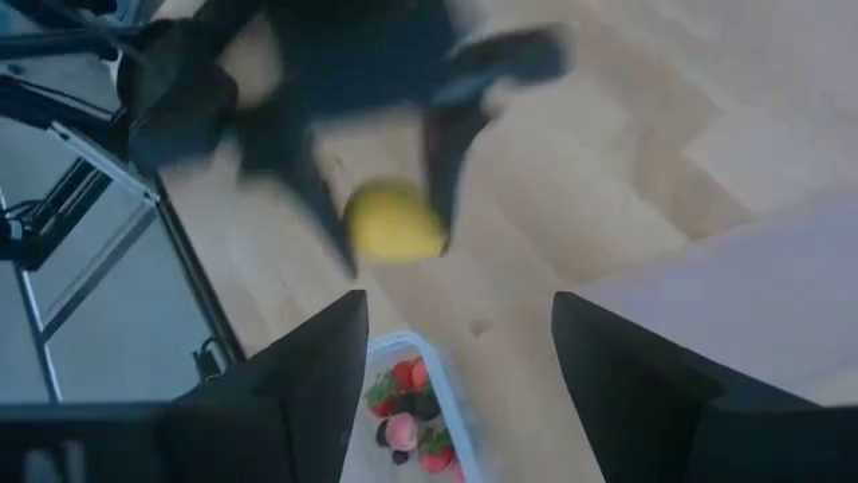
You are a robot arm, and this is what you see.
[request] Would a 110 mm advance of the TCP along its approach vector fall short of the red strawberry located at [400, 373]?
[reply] Yes.
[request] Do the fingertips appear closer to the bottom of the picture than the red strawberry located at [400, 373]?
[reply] No.
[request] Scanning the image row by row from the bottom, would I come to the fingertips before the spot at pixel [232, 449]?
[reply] No.
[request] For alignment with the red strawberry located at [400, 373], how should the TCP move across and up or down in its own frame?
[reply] It's 38 mm left and 202 mm down in the gripper's frame.
